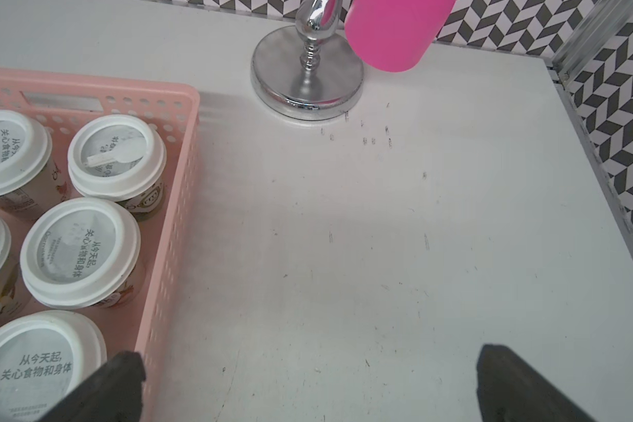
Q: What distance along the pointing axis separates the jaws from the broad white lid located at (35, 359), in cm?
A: 7.0cm
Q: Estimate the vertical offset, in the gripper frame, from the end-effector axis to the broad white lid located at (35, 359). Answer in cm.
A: Down by 10.0cm
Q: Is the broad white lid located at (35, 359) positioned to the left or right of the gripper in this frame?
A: Left
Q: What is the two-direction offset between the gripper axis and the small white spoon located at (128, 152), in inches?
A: Left by 5.3in / down by 1.2in
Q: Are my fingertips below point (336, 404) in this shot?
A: No
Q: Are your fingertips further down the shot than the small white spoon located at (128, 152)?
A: Yes
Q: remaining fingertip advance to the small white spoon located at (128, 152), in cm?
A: 19.2cm
